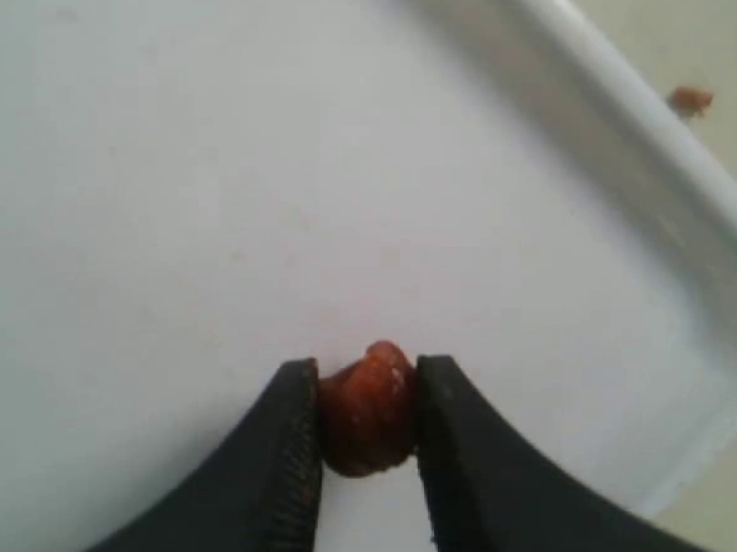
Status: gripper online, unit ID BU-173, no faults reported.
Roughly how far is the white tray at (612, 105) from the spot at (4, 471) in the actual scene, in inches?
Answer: The actual distance between the white tray at (612, 105) and the spot at (4, 471) is close to 6.0 in.
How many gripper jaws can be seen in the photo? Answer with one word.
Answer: Two
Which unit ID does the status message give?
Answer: Unit ID BU-173
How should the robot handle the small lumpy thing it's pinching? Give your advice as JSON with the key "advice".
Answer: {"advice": "Hold it with a light, steady grip, since it may be soft, and lower it gently before opening the jaws."}
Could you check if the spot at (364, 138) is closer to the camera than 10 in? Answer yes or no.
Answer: Yes
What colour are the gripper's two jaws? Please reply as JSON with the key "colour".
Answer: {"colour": "black"}
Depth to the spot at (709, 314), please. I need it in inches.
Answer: From the lens, the spot at (709, 314) is about 6.0 in away.
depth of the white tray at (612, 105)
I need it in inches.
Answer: The estimated depth of the white tray at (612, 105) from the camera is 5.2 in.
